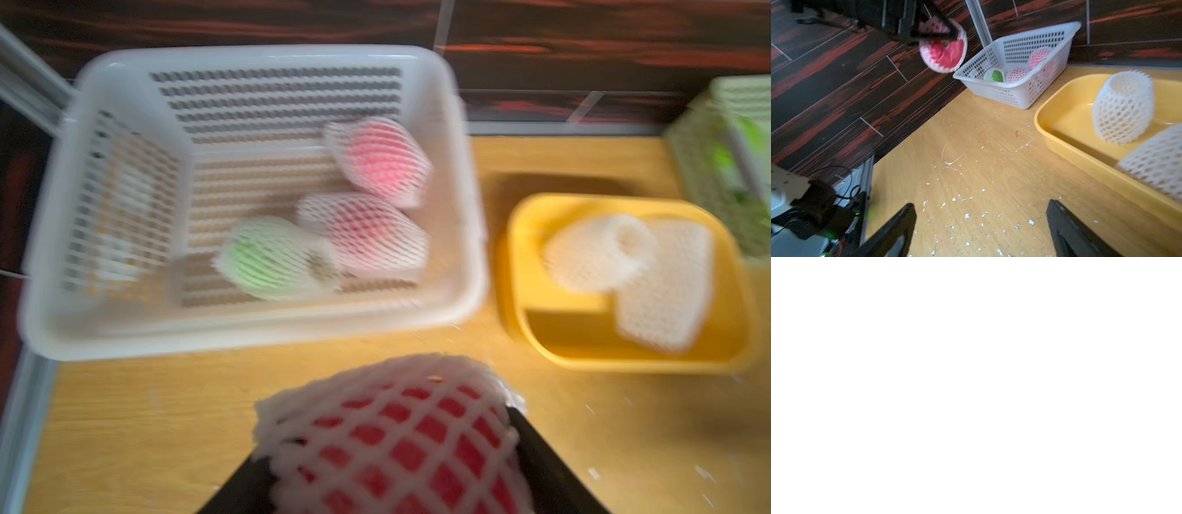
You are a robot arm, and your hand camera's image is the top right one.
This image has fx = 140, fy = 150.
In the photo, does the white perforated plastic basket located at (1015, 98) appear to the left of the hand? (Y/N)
N.
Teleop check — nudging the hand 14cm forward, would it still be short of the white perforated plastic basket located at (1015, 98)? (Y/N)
Y.
